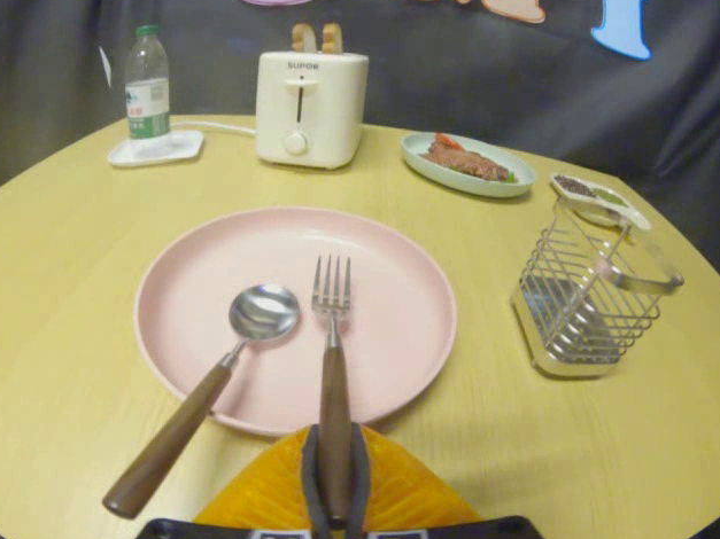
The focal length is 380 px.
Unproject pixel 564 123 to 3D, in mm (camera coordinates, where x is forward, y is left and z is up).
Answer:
(722, -479, 394)

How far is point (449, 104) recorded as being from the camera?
74.3cm

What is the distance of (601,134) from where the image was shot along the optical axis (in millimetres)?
715

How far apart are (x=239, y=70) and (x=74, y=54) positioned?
436 mm

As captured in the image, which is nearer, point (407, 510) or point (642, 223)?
point (407, 510)

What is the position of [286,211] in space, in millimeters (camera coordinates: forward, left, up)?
(301, 60, 55)

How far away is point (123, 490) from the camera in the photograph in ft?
0.27

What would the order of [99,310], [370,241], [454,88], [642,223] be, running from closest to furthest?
[99,310] → [370,241] → [642,223] → [454,88]

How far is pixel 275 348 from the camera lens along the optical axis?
213mm

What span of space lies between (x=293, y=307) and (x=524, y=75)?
2.622 feet

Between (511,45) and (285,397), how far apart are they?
87.0 cm

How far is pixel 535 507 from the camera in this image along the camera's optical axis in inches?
5.63

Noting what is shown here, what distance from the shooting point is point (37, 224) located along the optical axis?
0.29 meters

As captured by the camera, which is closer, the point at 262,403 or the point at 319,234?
the point at 262,403

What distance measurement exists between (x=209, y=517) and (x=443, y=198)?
1.411 feet

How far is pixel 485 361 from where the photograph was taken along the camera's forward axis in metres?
0.23

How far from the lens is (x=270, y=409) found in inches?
6.91

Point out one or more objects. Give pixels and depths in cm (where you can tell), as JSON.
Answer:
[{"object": "pink plate", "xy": [402, 267], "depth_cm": 27.7}, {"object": "table", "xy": [0, 336]}, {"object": "fork", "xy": [333, 359]}, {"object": "toaster", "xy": [310, 107], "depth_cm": 38.4}, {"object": "wire holder", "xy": [591, 296]}, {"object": "spoon", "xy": [213, 388], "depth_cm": 15.2}]
